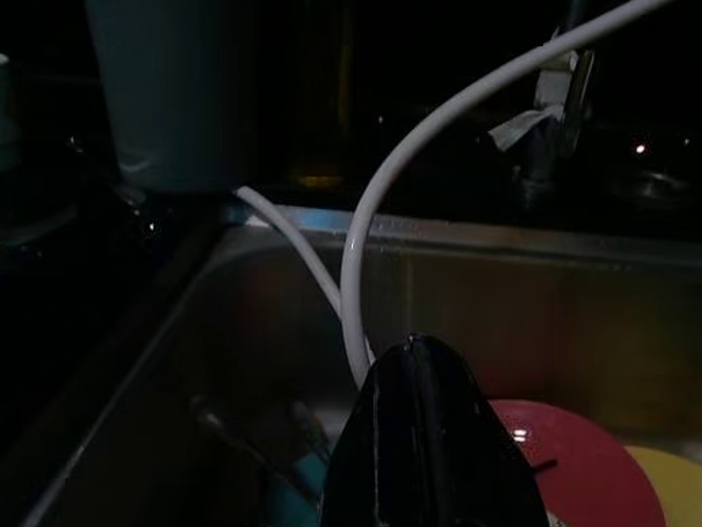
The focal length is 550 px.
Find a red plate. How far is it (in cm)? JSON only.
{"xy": [596, 488], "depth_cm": 42.1}
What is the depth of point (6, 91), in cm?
41.5
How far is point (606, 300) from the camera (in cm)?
44.3
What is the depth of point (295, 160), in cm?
45.8
